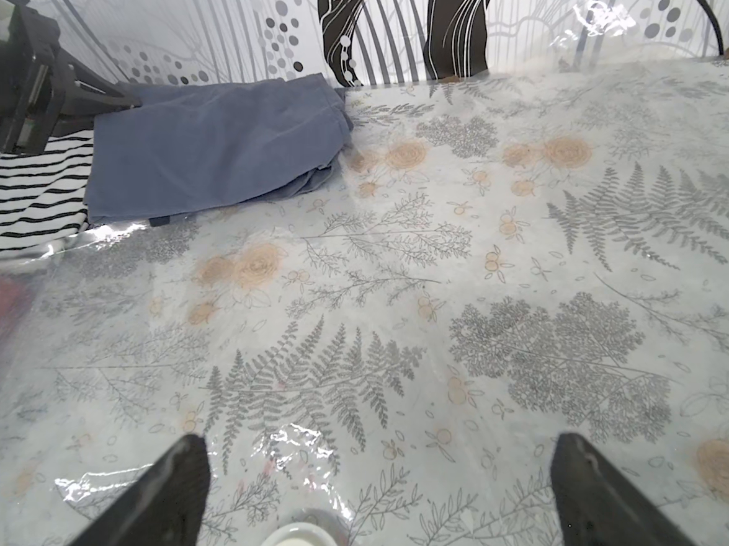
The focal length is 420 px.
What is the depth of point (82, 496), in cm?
26.7
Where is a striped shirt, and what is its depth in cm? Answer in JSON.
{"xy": [23, 207], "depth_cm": 46.2}
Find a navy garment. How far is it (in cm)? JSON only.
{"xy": [214, 145], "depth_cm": 41.8}
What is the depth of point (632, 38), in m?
0.450
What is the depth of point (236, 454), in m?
0.267
